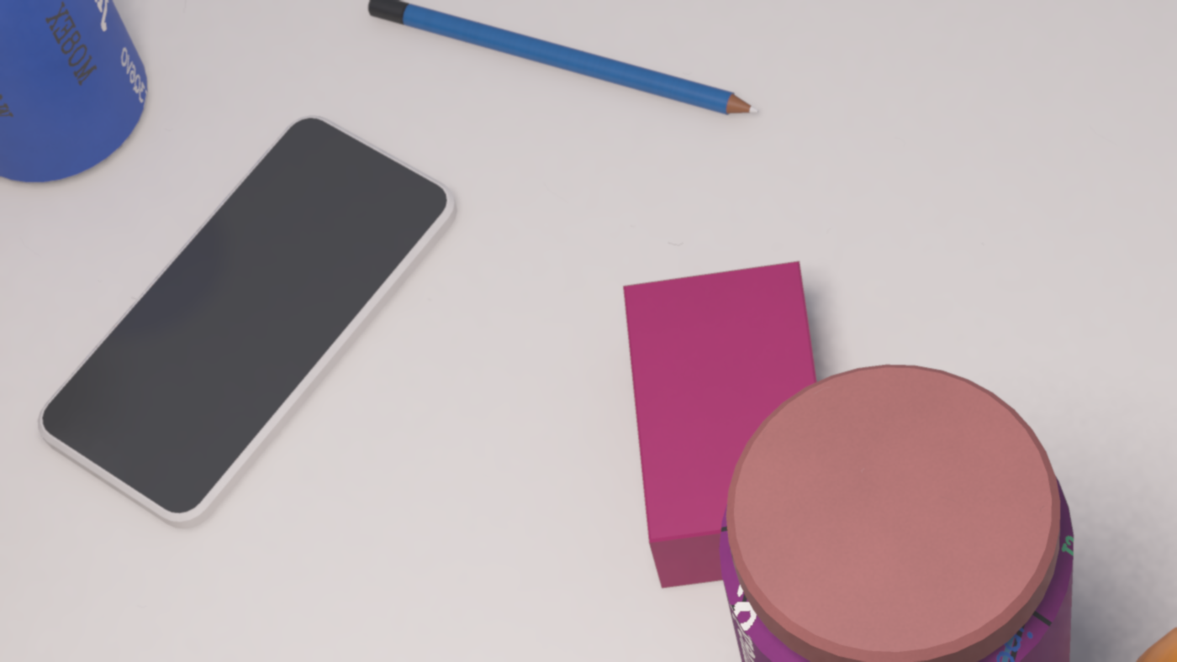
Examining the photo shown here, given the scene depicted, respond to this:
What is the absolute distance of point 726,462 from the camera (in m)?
0.778

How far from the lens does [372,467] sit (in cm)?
83.2

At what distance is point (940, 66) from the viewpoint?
0.877 meters

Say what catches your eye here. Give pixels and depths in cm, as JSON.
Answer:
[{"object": "phone", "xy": [246, 320], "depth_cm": 85.5}, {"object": "jar", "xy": [897, 528], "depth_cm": 62.8}]

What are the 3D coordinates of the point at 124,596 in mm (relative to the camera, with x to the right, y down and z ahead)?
(-142, 81, 822)

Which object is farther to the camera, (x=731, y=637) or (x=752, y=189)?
(x=752, y=189)

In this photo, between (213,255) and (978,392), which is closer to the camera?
(978,392)

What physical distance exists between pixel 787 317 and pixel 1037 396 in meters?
0.081

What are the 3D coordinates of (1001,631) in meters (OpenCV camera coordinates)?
(0.095, 0.069, 0.616)

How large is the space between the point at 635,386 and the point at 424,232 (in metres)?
0.106

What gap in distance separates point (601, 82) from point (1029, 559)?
0.320 metres

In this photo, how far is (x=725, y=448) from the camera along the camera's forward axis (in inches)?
30.74

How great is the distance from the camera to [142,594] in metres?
0.821

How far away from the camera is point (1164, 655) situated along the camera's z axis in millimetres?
702

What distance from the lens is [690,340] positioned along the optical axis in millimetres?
800

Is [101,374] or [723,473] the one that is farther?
[101,374]

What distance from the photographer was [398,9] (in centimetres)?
91.0

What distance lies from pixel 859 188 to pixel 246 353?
20.2 centimetres
